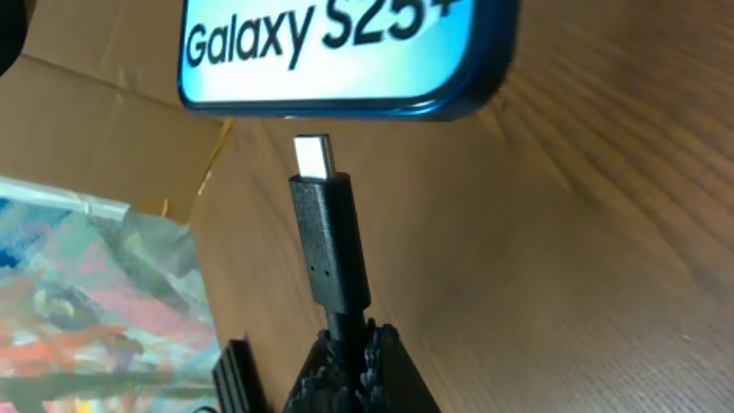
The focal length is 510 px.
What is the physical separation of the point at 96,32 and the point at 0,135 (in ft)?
0.697

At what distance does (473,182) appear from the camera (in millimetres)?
405

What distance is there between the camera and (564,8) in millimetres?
374

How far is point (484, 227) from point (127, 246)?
0.755 meters

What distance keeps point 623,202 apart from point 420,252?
17.0cm

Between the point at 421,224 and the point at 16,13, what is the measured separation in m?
0.329

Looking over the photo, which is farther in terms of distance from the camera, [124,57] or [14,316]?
[14,316]

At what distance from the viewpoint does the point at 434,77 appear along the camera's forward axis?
0.061 meters

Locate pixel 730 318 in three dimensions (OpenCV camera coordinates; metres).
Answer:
(0.177, 0.054, 0.256)

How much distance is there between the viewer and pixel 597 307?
12.11 inches

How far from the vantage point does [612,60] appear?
1.098 feet

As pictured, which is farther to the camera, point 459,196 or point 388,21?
point 459,196

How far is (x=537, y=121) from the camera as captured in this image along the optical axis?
0.370 m

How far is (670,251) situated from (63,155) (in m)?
0.812

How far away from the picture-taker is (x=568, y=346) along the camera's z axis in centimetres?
31.5

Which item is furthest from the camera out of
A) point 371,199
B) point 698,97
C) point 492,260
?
point 371,199

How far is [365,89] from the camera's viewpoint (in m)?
0.069

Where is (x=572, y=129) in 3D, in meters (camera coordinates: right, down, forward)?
(0.138, -0.052, 0.347)

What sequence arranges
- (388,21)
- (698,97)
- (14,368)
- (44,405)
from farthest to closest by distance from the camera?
1. (44,405)
2. (14,368)
3. (698,97)
4. (388,21)

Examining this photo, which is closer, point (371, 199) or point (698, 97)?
point (698, 97)

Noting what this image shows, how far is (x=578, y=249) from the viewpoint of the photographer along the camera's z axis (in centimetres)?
32.4

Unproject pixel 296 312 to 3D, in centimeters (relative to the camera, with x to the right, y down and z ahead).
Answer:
(-7.8, 11.6, 56.0)

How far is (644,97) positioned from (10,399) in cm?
122.7
